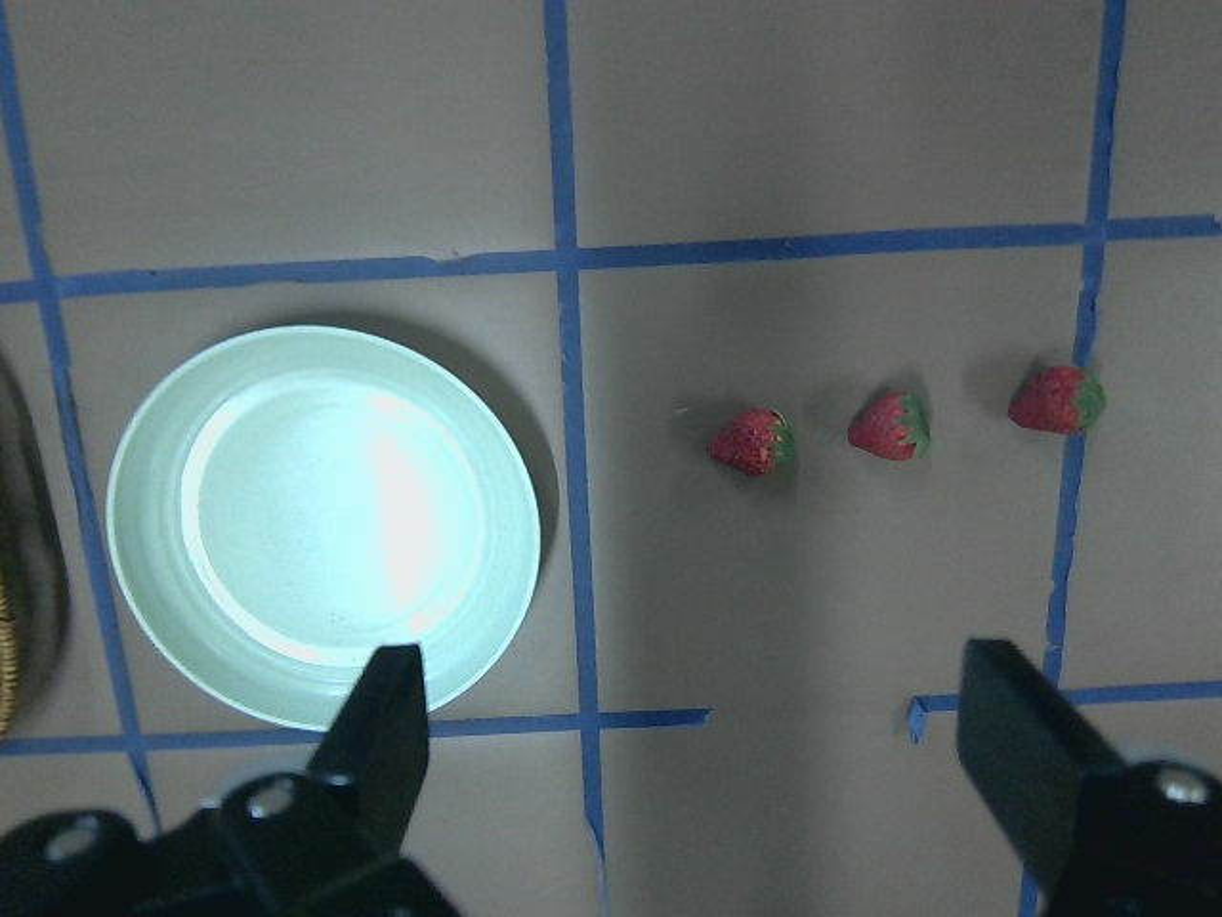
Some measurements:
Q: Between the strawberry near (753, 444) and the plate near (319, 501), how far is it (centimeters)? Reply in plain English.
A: Measured in 3D, the distance from the plate near (319, 501) to the strawberry near (753, 444) is 20.5 cm.
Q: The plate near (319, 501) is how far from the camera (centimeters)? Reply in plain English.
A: The camera is separated from the plate near (319, 501) by 42.4 cm.
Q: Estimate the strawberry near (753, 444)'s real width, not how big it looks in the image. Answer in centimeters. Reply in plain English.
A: Measured across, the strawberry near (753, 444) comes to 3.3 cm.
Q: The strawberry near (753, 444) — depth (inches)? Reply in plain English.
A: Seen from the camera, the strawberry near (753, 444) lies at a depth of 15.6 in.
